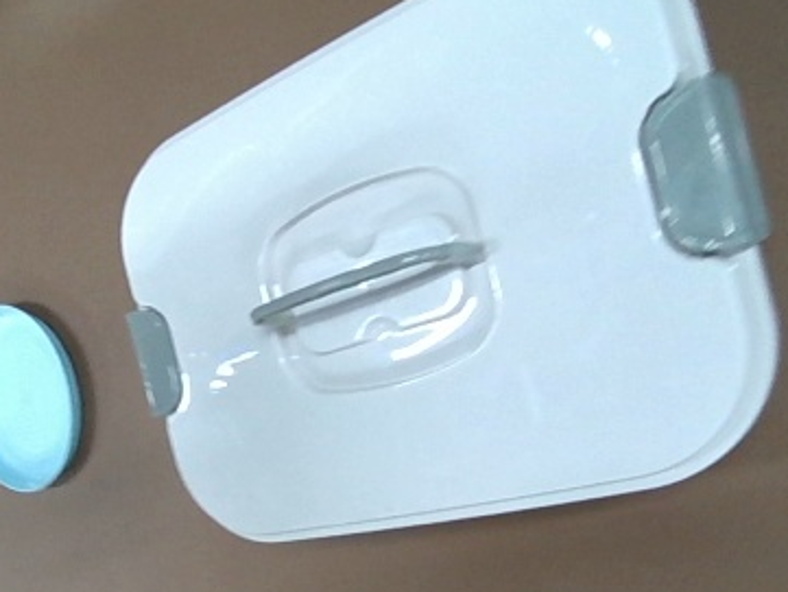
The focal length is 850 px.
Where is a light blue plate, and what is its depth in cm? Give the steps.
Position in the image: (14, 376)
Edges: (18, 309), (18, 490)
Span in pixels = 490 - 309 = 181 px
True span ~ 18.7 cm
Depth = focal length * true span / span in pixels = 850 * 18.7 / 181 = 87.8 cm
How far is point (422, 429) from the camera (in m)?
0.417
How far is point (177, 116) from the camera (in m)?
0.678
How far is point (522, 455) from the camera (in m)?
0.387
